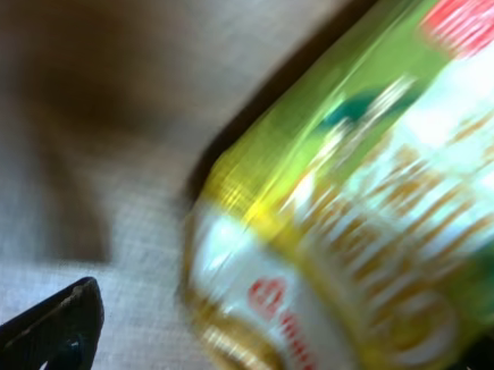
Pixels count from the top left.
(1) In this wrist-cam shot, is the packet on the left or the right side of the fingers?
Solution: right
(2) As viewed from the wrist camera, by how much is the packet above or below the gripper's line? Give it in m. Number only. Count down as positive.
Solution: -0.035
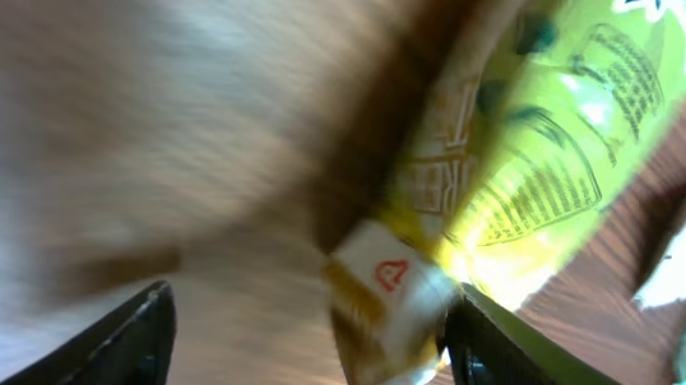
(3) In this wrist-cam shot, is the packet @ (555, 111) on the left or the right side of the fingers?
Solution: right
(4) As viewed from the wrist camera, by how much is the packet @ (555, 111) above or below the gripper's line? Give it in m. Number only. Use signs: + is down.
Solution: -0.041
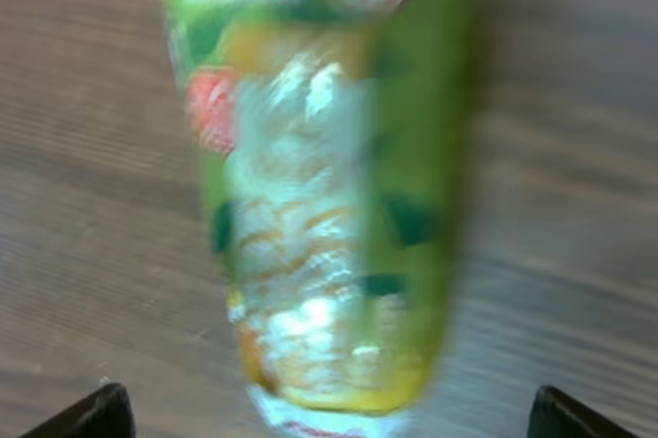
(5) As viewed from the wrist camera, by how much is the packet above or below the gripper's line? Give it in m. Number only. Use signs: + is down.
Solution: -0.065
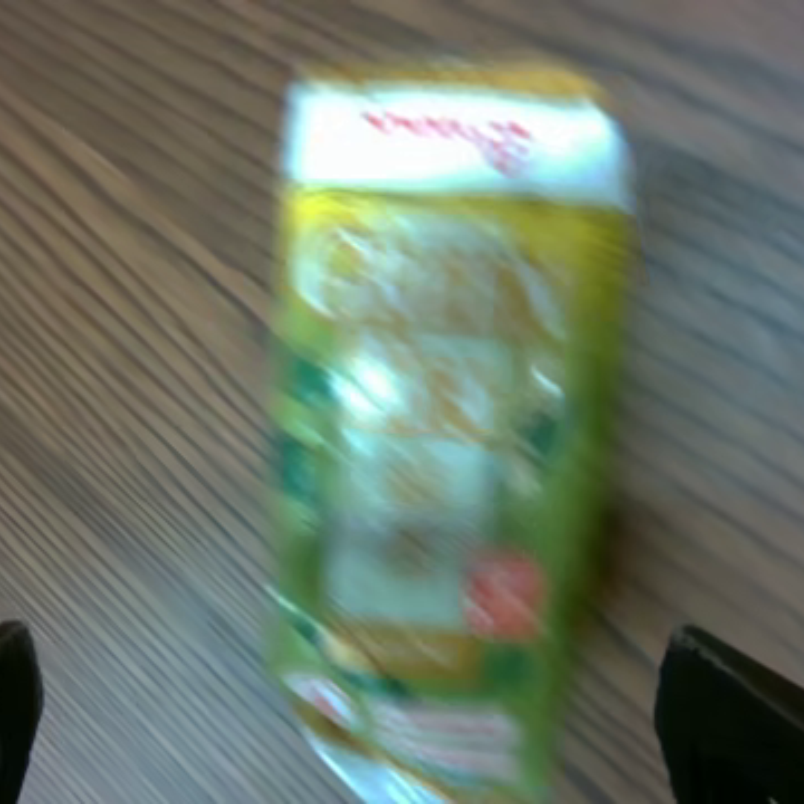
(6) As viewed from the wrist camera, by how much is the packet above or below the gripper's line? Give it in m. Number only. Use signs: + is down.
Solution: -0.050
